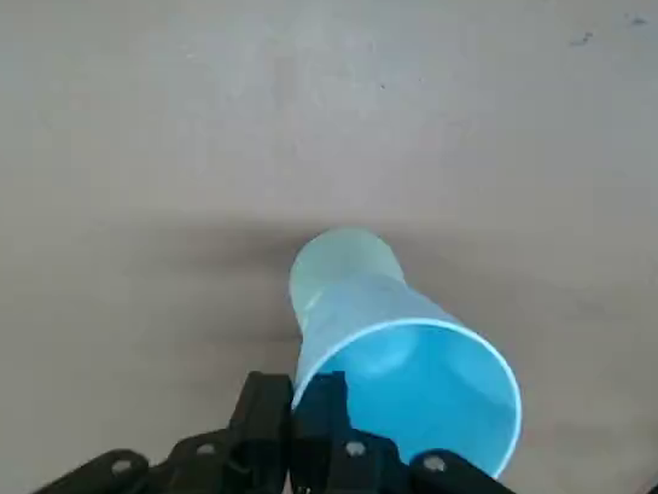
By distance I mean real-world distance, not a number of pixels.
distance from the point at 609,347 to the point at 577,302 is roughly 0.043 m
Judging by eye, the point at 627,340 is 0.328 m from the camera.
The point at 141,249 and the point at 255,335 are 0.092 m apart.
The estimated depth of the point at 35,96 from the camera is 0.277 m.
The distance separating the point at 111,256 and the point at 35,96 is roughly 0.106 m.
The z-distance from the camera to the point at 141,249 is 0.298 m.
